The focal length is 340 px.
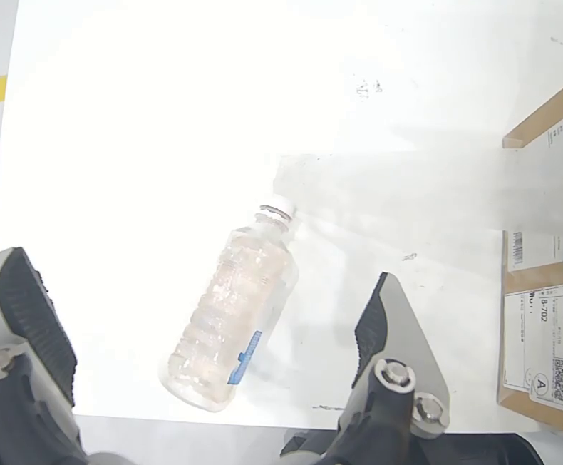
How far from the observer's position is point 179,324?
0.310 metres

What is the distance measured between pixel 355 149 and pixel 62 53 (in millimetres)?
352

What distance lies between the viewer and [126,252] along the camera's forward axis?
32.2 centimetres

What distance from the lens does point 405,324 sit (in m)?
0.110

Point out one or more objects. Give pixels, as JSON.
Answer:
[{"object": "clear plastic bottle", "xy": [233, 315]}]

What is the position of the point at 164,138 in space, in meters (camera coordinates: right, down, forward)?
(-0.120, -0.099, 0.348)

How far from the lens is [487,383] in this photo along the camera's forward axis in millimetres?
308

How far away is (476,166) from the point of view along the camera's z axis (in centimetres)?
34.7

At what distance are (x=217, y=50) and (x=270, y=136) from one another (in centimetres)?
11.6

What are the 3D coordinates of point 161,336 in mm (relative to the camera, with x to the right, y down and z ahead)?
(-113, 99, 307)

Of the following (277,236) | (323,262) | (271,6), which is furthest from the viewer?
(271,6)

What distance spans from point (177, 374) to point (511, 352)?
0.864 ft

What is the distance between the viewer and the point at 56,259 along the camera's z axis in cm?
31.8

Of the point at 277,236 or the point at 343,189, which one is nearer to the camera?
the point at 277,236

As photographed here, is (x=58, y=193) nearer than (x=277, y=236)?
No

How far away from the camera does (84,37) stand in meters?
0.373

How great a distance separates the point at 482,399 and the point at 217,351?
22.6 cm

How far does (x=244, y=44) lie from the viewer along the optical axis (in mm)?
372
